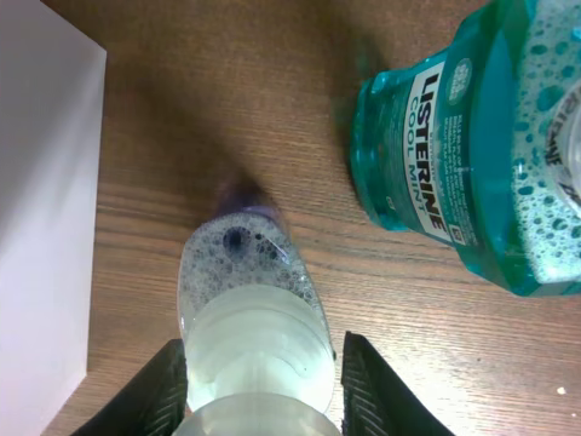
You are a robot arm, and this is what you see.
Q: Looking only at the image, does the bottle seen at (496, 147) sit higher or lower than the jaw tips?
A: higher
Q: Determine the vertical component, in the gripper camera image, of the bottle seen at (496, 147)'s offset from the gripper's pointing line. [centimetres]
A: up 4.9
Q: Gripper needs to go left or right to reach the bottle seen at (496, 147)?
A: right
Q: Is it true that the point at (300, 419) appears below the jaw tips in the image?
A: yes
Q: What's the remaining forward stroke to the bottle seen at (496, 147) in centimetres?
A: 1.6
